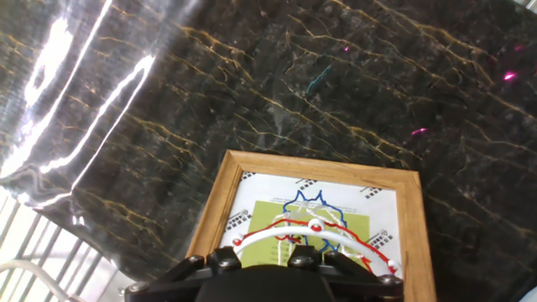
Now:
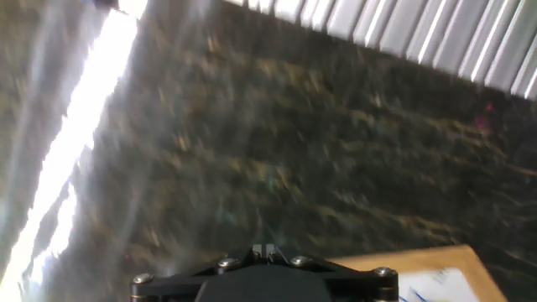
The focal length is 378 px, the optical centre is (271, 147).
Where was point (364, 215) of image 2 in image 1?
[314, 115]
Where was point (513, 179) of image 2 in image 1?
[493, 111]
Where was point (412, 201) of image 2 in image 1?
[370, 112]
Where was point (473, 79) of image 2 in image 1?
out of view
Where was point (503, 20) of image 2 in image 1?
out of view
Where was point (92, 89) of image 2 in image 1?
out of view
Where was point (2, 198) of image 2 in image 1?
out of view
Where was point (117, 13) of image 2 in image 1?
out of view
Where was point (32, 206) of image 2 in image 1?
out of view
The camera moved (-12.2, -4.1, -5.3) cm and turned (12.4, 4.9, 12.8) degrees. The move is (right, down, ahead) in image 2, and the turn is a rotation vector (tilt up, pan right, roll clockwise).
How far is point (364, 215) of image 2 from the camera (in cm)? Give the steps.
Match in image 1: (314, 115)
Lens distortion: small
Corrected for the turn = (314, 115) rotated by (-12.4, -4.9, -12.8) degrees = (283, 191)
Disparity in x = 283 - 364 = -81 px
Pixels from centre = 283 - 271 = 12 px
Depth = (focal length * move right - pixels from centre * move ahead) / disparity = (378 * (-12.2) - 12 * (-5.3)) / (-81) = (-4611.6 - (-63.6)) / (-81) = -4548 / (-81) = 56.1 cm
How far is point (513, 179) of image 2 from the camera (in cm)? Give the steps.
Match in image 1: (493, 111)
Lens distortion: small
Corrected for the turn = (493, 111) rotated by (-12.4, -4.9, -12.8) degrees = (446, 150)
Disparity in x = 446 - 513 = -67 px
Pixels from centre = 446 - 271 = 175 px
Depth = (focal length * move right - pixels from centre * move ahead) / disparity = (378 * (-12.2) - 175 * (-5.3)) / (-67) = (-4611.6 - (-927.5)) / (-67) = -3684.1 / (-67) = 55.0 cm
